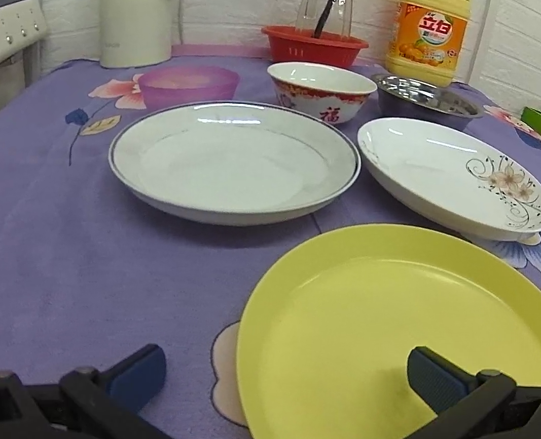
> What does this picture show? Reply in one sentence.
Several plates and bowls sit on a purple, flower-patterned tablecloth, with a few containers near a white wall behind them and dark gripper fingers at the bottom edge.
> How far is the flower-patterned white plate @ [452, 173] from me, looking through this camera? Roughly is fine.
323 mm.
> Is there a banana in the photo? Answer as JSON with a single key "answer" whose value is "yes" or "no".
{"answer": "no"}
